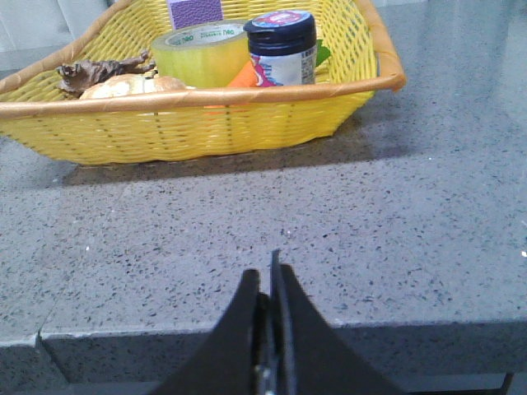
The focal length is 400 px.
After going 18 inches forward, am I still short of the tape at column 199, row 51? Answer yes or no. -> no
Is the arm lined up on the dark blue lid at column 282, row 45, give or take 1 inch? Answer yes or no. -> no
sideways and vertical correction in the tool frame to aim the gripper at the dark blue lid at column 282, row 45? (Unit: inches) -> right 0.4 inches, then up 2.5 inches
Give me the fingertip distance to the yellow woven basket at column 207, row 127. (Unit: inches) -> 6.8 inches
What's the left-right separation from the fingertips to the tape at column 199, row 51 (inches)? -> left 2.3 inches
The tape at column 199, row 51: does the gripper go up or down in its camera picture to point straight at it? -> up
